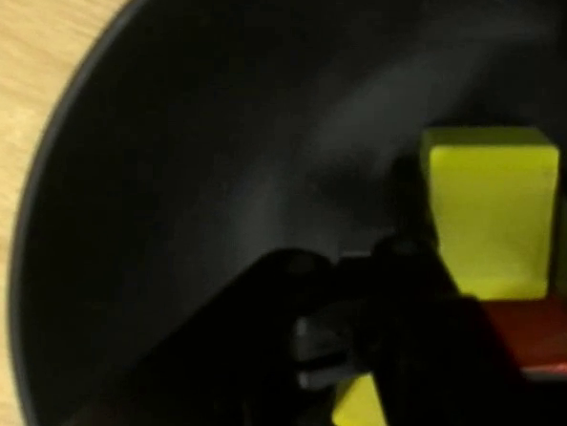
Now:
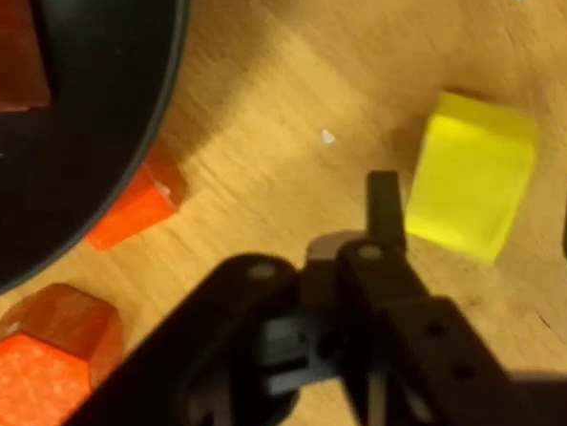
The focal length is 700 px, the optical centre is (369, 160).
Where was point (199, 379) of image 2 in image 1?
on the gripper
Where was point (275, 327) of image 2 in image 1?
on the gripper
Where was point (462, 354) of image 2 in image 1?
on the gripper
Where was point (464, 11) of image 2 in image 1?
out of view
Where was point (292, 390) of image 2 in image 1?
on the gripper
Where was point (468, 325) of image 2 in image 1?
on the gripper
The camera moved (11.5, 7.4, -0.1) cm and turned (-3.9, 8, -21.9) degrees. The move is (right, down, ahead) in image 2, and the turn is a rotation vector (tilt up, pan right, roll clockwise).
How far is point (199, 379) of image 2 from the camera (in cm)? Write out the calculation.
In image 1: it moves with the camera, so can't triangulate
Depth by eye ≈ 9.2 cm
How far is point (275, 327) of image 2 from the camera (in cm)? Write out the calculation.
In image 1: it moves with the camera, so can't triangulate
Depth by eye ≈ 11.2 cm
